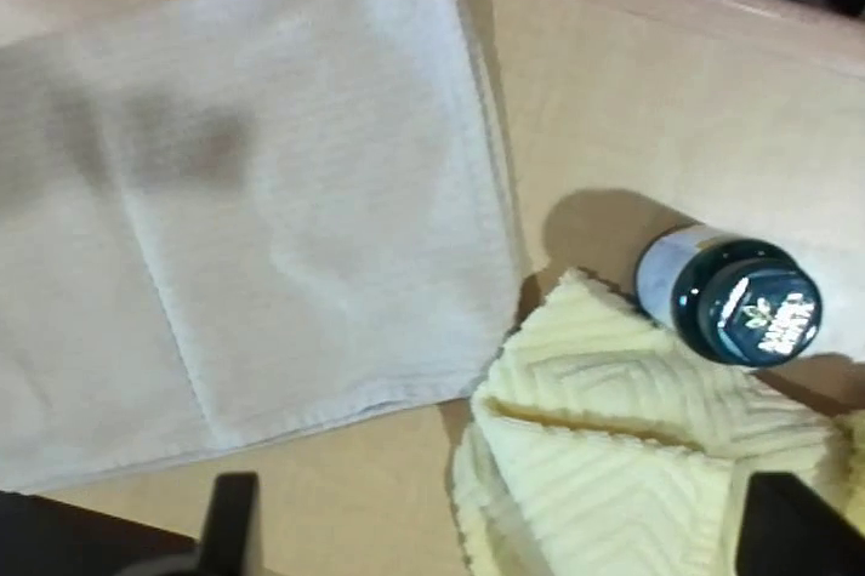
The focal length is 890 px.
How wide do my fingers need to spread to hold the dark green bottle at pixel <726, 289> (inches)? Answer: Around 1.9 in
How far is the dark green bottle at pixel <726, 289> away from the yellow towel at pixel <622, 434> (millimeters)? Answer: Around 90 mm
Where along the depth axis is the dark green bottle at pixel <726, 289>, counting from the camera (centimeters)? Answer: Around 32.5 cm
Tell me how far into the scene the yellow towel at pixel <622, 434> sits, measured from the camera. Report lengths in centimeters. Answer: Around 39.4 cm
